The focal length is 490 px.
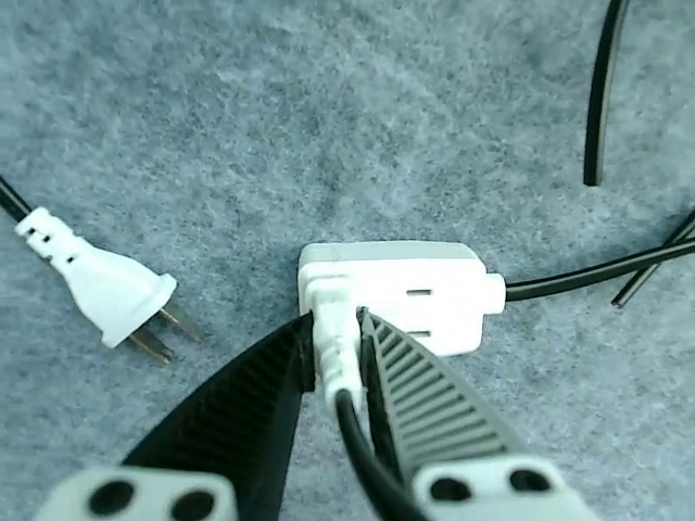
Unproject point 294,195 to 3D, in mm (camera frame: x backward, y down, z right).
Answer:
(-108, -14, -12)

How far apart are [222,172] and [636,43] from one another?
8.6 centimetres

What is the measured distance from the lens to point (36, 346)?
12.7cm

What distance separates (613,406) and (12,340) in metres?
0.158

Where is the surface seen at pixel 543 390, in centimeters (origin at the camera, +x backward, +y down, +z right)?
(-12.9, 3.4, 5.1)

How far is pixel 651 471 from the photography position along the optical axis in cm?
14.1

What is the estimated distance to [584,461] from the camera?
0.459 feet

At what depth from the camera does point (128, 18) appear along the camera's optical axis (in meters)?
0.093

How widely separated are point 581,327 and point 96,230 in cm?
11.7

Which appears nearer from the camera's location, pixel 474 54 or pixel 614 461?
pixel 474 54

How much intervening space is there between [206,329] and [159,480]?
0.052m

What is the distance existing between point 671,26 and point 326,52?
0.215 feet

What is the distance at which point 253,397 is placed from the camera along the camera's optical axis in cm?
9.9

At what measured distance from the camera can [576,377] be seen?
12.7cm

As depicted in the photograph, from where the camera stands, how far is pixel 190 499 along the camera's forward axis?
2.84 inches

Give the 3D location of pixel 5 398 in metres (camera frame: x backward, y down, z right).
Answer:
(-0.135, 0.038, -0.094)

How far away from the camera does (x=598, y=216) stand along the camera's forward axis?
4.27 inches

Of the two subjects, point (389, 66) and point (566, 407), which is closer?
point (389, 66)

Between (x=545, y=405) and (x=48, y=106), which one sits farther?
(x=545, y=405)

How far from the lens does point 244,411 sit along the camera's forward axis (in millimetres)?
95

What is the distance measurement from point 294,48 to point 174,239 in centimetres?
5.0
